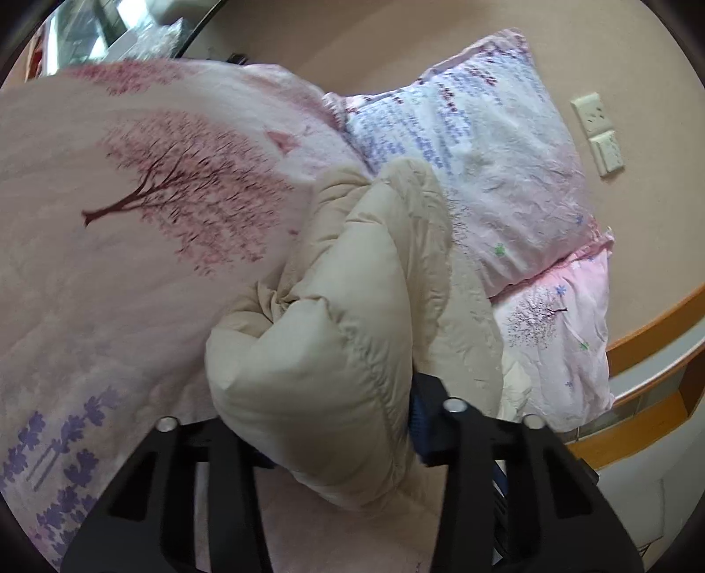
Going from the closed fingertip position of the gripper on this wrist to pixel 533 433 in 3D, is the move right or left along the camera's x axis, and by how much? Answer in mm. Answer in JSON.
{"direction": "right", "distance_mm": 54}

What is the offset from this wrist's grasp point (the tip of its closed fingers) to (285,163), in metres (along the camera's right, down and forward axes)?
(-0.055, -0.141, 0.079)

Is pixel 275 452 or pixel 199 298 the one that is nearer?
pixel 275 452

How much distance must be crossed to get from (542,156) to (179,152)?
18.73 inches

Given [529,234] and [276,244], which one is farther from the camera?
[529,234]

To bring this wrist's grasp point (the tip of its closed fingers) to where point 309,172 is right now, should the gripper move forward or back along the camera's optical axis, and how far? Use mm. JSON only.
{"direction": "forward", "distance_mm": 106}

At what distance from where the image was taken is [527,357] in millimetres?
467

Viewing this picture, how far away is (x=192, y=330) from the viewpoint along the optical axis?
3.86 inches

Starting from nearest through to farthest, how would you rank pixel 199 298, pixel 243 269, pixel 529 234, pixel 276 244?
pixel 199 298, pixel 243 269, pixel 276 244, pixel 529 234

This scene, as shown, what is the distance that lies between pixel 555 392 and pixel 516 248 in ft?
1.185

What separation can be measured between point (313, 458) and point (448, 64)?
53.2cm

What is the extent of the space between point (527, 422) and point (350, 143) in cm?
41.1

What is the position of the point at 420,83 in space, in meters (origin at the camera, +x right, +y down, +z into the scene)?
(0.115, -0.338, 0.344)

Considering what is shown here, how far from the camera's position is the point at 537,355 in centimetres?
45.8

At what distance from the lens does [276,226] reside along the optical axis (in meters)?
0.168

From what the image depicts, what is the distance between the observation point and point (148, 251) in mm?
92

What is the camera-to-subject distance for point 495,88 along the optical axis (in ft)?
0.976

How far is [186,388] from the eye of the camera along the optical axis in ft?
0.288

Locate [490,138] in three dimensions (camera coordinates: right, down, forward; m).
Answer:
(0.214, -0.228, 0.328)

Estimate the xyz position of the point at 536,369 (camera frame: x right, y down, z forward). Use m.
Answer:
(0.400, 0.177, 0.466)

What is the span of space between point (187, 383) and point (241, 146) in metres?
0.163

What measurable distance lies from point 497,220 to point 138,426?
0.466 meters

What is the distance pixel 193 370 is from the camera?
0.304ft

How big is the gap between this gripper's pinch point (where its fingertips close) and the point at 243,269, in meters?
0.072

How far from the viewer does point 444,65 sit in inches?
12.77

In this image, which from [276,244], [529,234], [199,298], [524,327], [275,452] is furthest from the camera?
[524,327]

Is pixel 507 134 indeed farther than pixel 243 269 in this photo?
Yes
